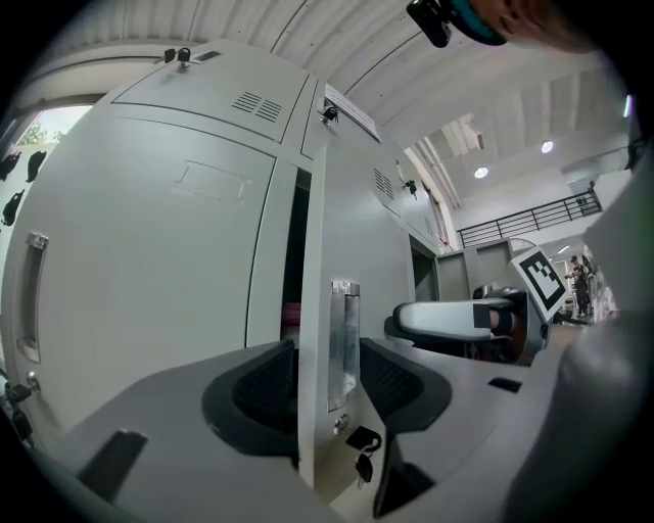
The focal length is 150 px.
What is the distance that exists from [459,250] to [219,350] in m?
0.627

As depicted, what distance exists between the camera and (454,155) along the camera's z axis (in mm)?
3374

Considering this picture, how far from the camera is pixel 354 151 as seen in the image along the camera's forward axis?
0.283 metres

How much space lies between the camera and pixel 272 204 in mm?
150

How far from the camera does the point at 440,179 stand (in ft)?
13.149

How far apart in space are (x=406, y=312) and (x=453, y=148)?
19.344ft

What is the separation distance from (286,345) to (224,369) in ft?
0.151

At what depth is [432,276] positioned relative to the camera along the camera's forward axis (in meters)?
0.512

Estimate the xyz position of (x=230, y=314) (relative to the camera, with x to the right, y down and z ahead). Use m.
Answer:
(-0.076, 0.041, 0.108)

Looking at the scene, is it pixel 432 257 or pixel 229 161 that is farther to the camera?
pixel 432 257

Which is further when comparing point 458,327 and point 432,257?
point 432,257

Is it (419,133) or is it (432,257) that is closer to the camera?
(432,257)

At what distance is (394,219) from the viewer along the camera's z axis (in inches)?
12.47

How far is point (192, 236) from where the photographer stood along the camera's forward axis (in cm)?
10.1

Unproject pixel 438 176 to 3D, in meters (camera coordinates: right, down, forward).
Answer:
(3.610, -2.763, 3.922)

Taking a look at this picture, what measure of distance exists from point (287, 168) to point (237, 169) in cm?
6.2

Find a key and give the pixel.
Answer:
(362, 460)

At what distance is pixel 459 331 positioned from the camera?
0.277 feet
